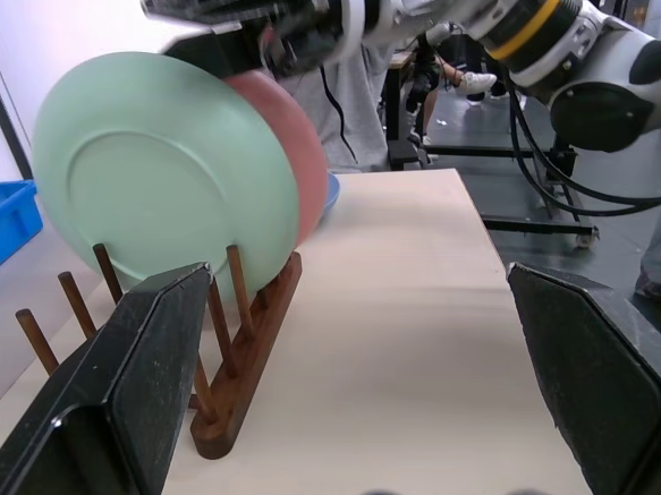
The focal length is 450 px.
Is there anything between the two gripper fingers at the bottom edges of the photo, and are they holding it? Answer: No, those two fingers are open and aren't holding anything.
How far away from the viewer does pixel (441, 272) sit in mm? Answer: It's roughly 422 mm from the lens.
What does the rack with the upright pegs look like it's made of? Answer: It looks like it's made of brown wood.
Checking: how far is the person at (353, 97) from my camera right now in mm? Answer: Close to 1094 mm.
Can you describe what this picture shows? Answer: A pale green plate, a pink plate and a partly hidden blue item stand at a wooden peg rack on a light tabletop, with dark gripper fingers in the foreground, another robot arm above, and people in the background.
Quick sanity check: pixel (349, 410) more than 400 mm out from the camera? Yes or no? Answer: No.
